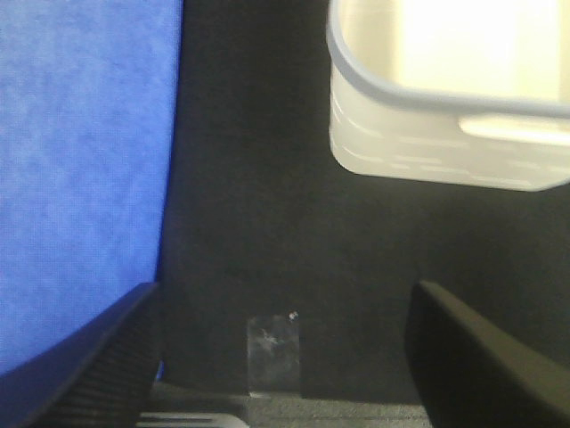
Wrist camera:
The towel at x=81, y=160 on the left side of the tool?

yes

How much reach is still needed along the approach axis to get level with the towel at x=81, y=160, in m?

0.324 m

